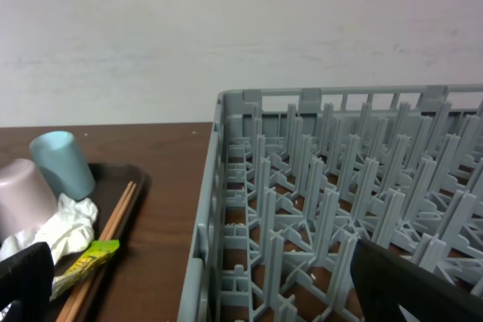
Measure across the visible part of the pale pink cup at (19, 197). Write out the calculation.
Actual span ~ 7.5 cm
Edge pixels: (6, 165), (31, 227)
Apparent span = sqrt((31 - 6)**2 + (227 - 165)**2) = 67 px
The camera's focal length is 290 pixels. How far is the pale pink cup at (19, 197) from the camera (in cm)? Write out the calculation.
Distance = focal length * actual span / apparent span = 290 * 7.5 / 67 = 32.5 cm
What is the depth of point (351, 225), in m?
0.315
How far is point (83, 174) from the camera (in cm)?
40.3
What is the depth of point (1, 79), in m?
0.603
